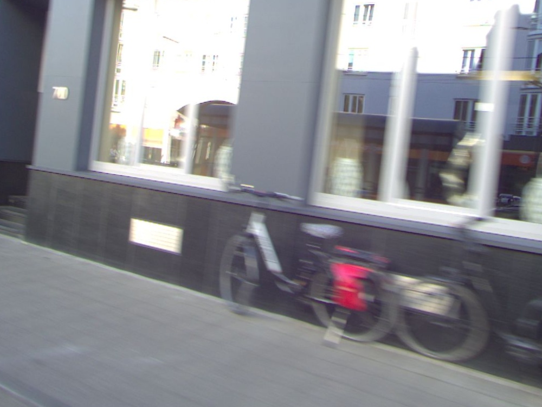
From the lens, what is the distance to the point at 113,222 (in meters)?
6.40

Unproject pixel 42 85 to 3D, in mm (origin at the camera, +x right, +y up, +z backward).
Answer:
(-3731, 1853, -8663)

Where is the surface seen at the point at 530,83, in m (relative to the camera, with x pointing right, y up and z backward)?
(5.04, 2.24, -10.26)

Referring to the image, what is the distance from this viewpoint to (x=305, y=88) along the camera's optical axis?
5.14 meters

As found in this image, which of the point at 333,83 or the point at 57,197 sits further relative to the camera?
the point at 57,197

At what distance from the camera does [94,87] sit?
688 centimetres

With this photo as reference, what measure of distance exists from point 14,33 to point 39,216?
2948mm

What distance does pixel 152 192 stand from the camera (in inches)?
239

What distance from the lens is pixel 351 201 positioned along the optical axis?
5.17m

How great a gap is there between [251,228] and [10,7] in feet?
18.6

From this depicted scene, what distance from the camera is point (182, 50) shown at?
9.06 m

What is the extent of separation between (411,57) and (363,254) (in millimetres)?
1839

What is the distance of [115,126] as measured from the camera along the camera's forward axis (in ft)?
25.1

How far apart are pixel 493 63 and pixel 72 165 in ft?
16.6

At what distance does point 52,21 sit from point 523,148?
1473 cm

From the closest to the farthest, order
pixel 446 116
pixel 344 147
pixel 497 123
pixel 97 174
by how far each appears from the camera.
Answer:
pixel 497 123 < pixel 97 174 < pixel 344 147 < pixel 446 116

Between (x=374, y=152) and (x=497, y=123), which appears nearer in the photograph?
(x=497, y=123)

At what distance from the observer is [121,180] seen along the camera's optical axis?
20.7 feet

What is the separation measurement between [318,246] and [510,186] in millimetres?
14405

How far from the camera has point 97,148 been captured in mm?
7023

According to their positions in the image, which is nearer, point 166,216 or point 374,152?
point 166,216

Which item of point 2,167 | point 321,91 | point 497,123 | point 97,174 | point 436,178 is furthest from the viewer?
point 436,178

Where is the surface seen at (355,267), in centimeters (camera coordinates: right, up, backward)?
(68, -50, -434)
